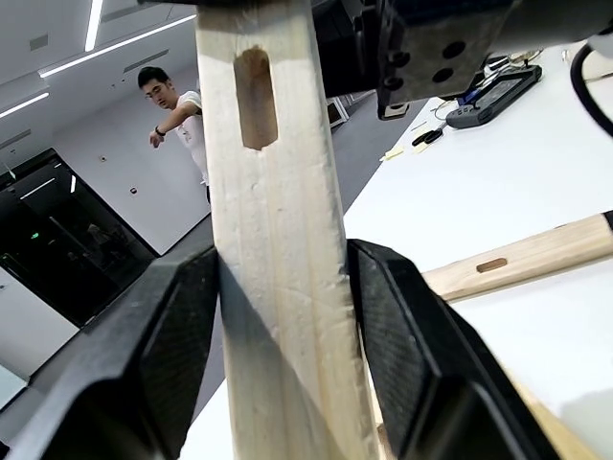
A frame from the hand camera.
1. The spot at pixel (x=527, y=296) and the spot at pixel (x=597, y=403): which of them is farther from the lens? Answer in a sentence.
Between the spot at pixel (x=527, y=296) and the spot at pixel (x=597, y=403), the greater distance from the camera belongs to the spot at pixel (x=527, y=296).
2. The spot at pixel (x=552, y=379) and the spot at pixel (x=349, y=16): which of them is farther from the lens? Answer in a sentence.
Between the spot at pixel (x=552, y=379) and the spot at pixel (x=349, y=16), the greater distance from the camera belongs to the spot at pixel (x=552, y=379).
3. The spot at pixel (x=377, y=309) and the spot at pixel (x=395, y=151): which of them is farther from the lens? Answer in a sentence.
Between the spot at pixel (x=377, y=309) and the spot at pixel (x=395, y=151), the greater distance from the camera belongs to the spot at pixel (x=395, y=151).
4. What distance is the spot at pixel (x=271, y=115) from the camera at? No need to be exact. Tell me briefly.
The depth of the spot at pixel (x=271, y=115) is 0.10 metres.
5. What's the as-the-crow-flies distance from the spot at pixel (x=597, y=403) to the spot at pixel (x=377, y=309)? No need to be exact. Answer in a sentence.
The direct distance between the spot at pixel (x=597, y=403) and the spot at pixel (x=377, y=309) works out to 0.19 metres.
